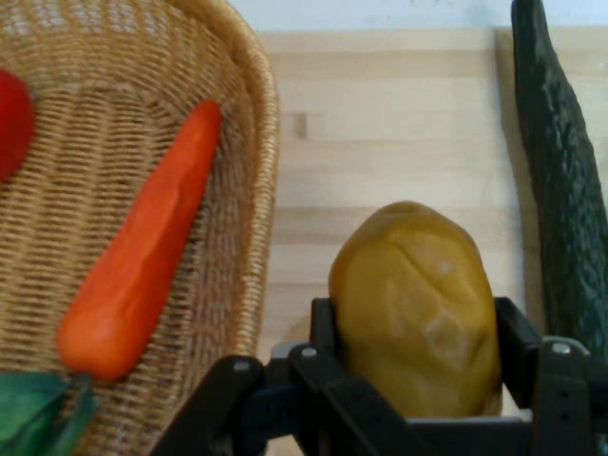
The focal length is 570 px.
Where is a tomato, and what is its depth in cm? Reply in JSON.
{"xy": [17, 118], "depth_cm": 32.0}
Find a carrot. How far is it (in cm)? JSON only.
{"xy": [110, 318], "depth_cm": 26.9}
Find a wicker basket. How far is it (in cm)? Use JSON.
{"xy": [115, 70], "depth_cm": 37.2}
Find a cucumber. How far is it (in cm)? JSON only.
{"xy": [566, 187], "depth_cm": 31.5}
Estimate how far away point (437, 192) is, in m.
0.355
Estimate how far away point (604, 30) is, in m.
0.404
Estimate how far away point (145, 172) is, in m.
0.345
